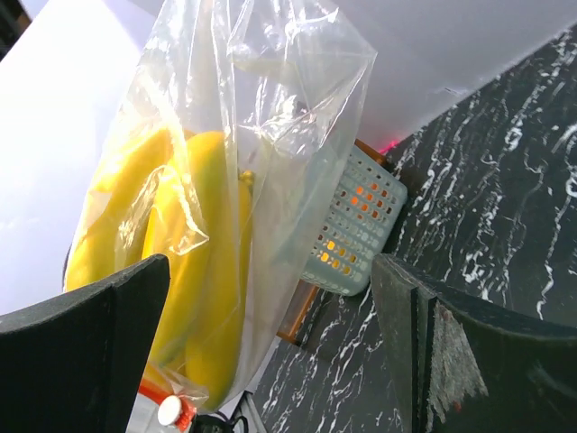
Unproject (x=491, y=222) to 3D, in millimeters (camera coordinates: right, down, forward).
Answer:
(239, 3, 415)

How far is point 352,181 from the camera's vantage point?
1.998 ft

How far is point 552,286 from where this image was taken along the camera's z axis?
301mm

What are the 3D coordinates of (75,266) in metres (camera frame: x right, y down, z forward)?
(-0.143, 0.031, 0.236)

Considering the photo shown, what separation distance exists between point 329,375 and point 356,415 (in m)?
0.122

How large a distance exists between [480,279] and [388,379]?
0.539 feet

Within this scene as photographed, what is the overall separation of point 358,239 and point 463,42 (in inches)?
14.89

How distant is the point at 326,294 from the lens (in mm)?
766

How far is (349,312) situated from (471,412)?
56.6 centimetres

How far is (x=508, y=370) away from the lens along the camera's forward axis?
0.064 m

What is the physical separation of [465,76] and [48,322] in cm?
74.5

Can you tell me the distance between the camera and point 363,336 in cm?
53.7

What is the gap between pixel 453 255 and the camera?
44.8 cm

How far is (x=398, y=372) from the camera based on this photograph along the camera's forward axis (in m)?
0.114

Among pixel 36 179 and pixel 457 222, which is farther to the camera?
pixel 36 179

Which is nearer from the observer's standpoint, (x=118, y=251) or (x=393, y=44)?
(x=118, y=251)

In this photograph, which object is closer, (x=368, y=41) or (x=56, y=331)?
(x=56, y=331)

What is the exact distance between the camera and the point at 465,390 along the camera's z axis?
0.078 metres

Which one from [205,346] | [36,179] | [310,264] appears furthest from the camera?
[36,179]

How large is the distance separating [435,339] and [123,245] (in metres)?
0.206

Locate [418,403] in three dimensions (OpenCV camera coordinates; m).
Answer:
(0.037, 0.053, 0.101)

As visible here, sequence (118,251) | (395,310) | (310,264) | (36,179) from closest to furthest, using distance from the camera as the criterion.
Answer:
(395,310)
(118,251)
(310,264)
(36,179)

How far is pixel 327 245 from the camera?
587mm
